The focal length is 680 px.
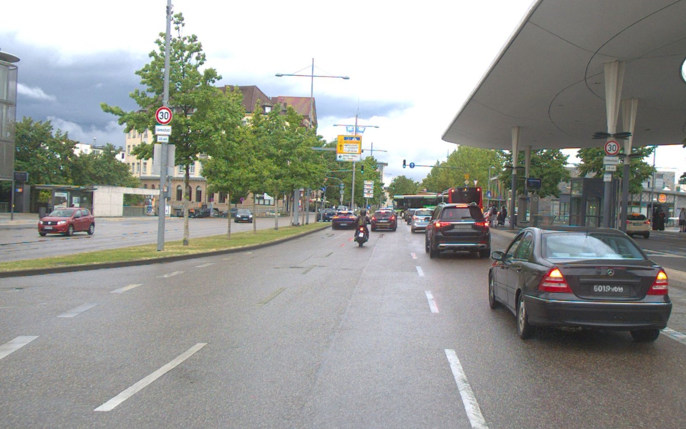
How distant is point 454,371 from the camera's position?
22.8 feet

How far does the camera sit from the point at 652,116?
1591 inches

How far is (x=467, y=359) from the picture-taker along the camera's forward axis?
7407mm

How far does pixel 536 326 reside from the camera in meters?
7.99

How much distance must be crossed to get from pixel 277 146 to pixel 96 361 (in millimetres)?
37988

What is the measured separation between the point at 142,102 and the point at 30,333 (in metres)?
18.2

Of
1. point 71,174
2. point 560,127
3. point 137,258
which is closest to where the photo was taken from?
point 137,258

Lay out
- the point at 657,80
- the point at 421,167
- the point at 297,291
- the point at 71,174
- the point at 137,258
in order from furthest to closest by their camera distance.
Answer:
1. the point at 71,174
2. the point at 421,167
3. the point at 657,80
4. the point at 137,258
5. the point at 297,291

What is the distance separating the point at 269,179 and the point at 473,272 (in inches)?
869

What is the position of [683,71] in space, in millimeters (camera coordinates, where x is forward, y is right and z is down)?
(31331, 15842, -6353)

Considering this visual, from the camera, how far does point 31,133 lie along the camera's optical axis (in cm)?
7570

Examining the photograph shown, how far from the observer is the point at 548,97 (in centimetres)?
3588

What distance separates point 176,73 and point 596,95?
69.9 feet

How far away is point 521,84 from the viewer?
33.8m

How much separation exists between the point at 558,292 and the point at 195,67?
71.7 ft

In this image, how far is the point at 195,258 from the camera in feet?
74.0

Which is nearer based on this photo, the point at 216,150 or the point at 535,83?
the point at 216,150

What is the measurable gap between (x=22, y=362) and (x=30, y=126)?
7547cm

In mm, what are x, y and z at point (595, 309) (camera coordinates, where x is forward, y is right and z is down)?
(7300, 2734, 985)

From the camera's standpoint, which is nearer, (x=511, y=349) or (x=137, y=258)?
(x=511, y=349)

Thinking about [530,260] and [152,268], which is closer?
[530,260]

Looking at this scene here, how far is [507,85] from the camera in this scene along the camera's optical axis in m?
34.7

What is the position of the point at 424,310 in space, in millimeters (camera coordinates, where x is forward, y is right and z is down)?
(11168, 1344, 1507)
